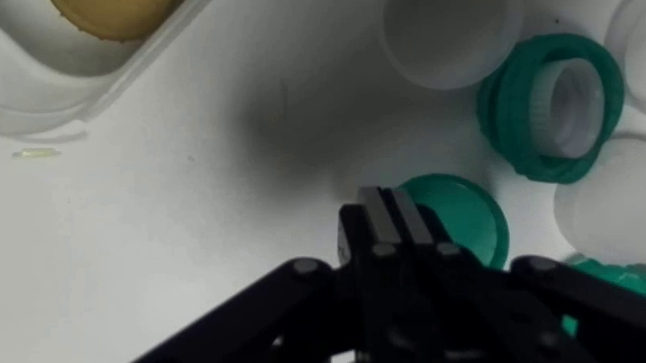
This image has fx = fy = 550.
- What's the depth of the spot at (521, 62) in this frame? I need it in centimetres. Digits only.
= 15.8
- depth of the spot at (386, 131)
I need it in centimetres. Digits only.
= 17.4
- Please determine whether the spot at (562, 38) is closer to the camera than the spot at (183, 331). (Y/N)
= N.
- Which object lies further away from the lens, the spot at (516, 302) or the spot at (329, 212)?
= spot at (329, 212)
